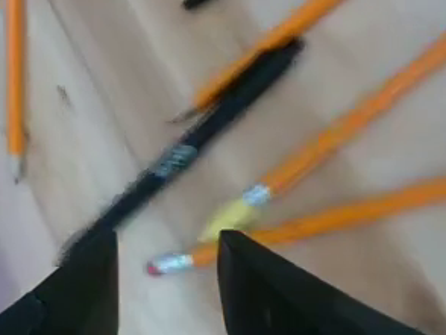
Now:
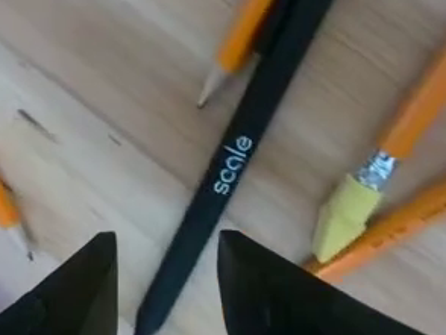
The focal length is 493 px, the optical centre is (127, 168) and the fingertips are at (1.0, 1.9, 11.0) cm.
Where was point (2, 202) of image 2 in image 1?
[18, 136]
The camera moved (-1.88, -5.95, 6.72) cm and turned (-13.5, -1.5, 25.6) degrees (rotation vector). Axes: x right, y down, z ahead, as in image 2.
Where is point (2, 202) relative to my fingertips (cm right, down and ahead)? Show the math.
In image 1: (18, 136)
Lens distortion: small
Without the rotation = (18, 136) rotated by (13.5, 1.5, -25.6) degrees = (-1, 70)
Parallax in y = 70 - 202 = -132 px
Pixels from centre = 70 - 168 = -98 px
Depth = (focal length × move down - pixels from centre × move ahead) / parallax = (493 × (-5.95) - (-98) × 6.72) / (-132) = (-2933.35 - (-658.56)) / (-132) = -2274.79 / (-132) = 17.2 cm
Right of the camera = (x - centre x) × depth / focal length = (2 - 127) × 17.2 / 493 = -4.4 cm
Down from the camera = (y - centre y) × depth / focal length = (202 - 168) × 17.2 / 493 = 1.2 cm
Offset = (right, down, depth) - fingertips = (-4.4, 1.2, 17.2) - (1.0, 1.9, 11.0) = (-5.4, -0.7, 6.2) cm
Would closing now pinch that exact spot? no
